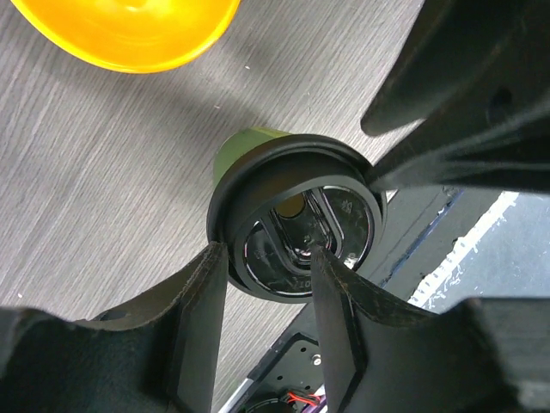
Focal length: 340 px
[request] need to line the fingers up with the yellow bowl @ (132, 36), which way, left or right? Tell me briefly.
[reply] Should be left.
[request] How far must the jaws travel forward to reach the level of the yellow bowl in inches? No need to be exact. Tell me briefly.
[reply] 4 inches.
